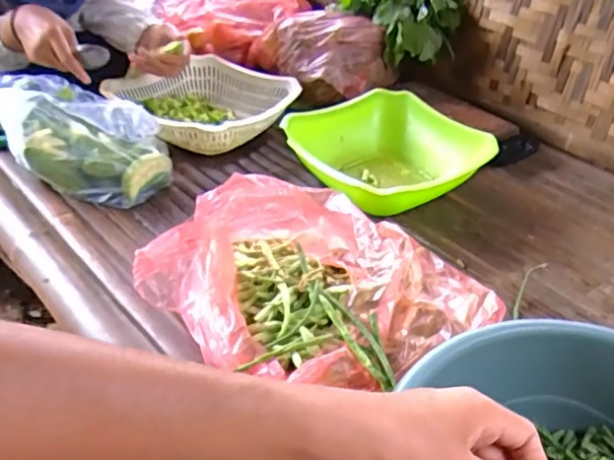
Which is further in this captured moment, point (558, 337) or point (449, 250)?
point (449, 250)

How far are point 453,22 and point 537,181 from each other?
40.1 centimetres

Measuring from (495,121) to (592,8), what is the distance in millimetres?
253

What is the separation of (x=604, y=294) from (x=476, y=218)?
219 millimetres

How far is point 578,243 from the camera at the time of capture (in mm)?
873

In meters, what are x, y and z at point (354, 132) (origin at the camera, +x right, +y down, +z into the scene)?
(0.085, -0.172, 1.031)

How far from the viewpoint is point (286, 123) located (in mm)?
961

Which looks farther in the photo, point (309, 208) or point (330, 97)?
point (330, 97)

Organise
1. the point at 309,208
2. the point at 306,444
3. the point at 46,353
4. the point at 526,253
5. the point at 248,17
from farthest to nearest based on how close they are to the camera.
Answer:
1. the point at 248,17
2. the point at 526,253
3. the point at 309,208
4. the point at 306,444
5. the point at 46,353

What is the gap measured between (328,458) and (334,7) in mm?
1137

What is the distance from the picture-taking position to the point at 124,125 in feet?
2.92

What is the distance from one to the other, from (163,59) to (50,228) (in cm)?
32.2

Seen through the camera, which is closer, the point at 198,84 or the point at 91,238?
the point at 91,238

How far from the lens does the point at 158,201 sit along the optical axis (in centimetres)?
90.1

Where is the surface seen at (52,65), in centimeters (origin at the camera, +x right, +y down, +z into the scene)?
(-38.7, -25.1, 93.2)

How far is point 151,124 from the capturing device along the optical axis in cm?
92.6

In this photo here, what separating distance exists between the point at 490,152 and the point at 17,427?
0.81 meters

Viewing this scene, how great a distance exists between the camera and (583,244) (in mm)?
873

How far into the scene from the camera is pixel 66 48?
2.907 feet

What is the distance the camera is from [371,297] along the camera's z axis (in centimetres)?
61.2

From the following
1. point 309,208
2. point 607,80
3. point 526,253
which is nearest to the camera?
point 309,208

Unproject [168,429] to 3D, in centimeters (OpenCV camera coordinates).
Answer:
(-5.6, 8.1, 23.8)

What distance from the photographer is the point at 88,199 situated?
2.867 ft
